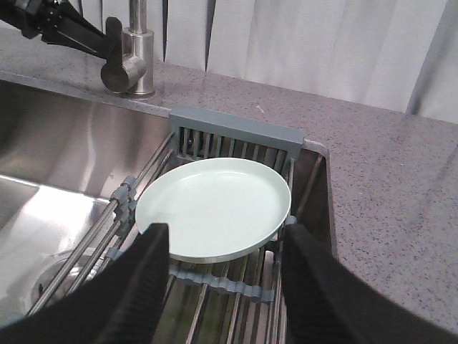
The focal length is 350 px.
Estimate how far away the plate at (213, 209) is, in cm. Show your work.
Physical span ≈ 17.7 cm
Endpoints: (137, 224), (290, 196)
Apparent span = √((290 − 137)² + (224 − 196)²) = 156 px
Distance from the camera = focal length × physical span / apparent span = 350 × 17.7 / 156 = 39.7 cm
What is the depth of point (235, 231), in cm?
39.6
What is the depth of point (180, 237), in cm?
39.4
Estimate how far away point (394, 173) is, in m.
0.458
